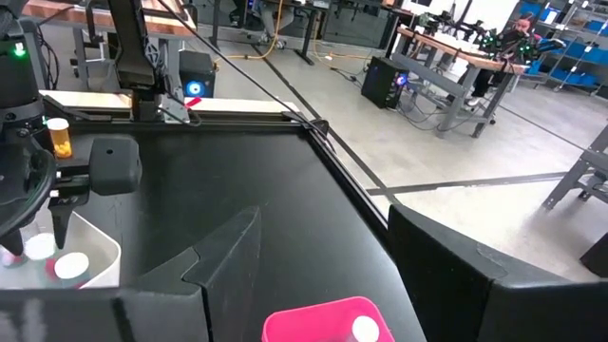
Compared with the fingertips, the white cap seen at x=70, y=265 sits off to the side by 238 mm left.
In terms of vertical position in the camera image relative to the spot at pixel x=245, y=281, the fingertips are further up.
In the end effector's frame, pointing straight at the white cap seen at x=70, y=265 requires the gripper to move down.
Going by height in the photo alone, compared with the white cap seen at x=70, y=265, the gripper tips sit higher.
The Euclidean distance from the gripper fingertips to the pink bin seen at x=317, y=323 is 251 mm.
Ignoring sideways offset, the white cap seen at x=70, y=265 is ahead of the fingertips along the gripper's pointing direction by 151 mm.
